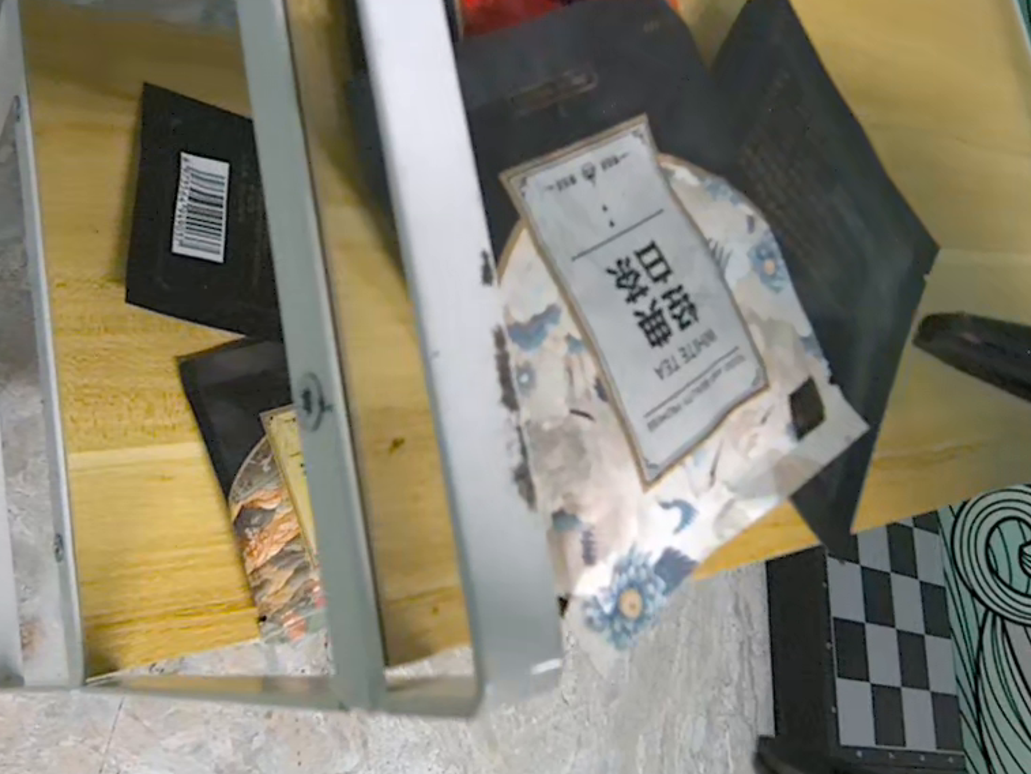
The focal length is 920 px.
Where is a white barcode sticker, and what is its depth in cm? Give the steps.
Location: (202, 175)
Opposite edges: (197, 259), (202, 157)
Apparent size = √((202 − 197)² + (259 − 157)²) = 102 px
Actual size ≈ 3.4 cm
Distance from the camera = focal length × actual size ÷ apparent size = 920 × 3.4 ÷ 102 = 30.7 cm
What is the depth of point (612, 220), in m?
0.150
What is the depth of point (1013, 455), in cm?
23.6
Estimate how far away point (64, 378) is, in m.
0.268
